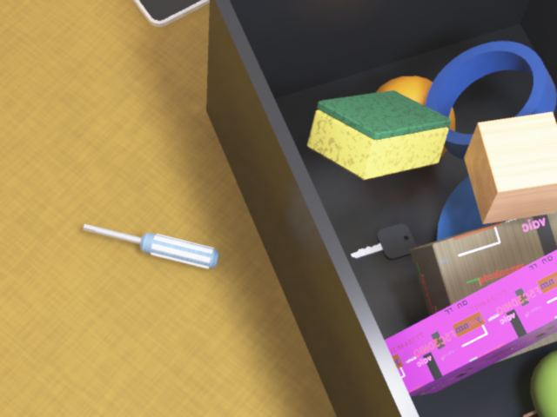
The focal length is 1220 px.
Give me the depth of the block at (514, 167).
Looking through the camera, the block at (514, 167) is about 82.0 cm away.
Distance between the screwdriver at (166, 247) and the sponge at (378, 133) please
As the crow flies, the screwdriver at (166, 247) to the sponge at (378, 133) is 20.7 cm.
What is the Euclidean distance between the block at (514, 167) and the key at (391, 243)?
The distance from the block at (514, 167) to the key at (391, 243) is 17.0 cm.
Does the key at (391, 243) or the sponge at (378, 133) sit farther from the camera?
Given the key at (391, 243) and the sponge at (378, 133), the farther one from the lens is the key.
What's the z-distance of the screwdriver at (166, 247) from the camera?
Along the camera's viewing axis, the screwdriver at (166, 247) is 94.0 cm out.
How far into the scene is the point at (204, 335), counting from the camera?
The camera is separated from the point at (204, 335) by 92.6 cm.
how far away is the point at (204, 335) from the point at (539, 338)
The distance of the point at (539, 338) from the point at (204, 335) is about 25.7 cm.
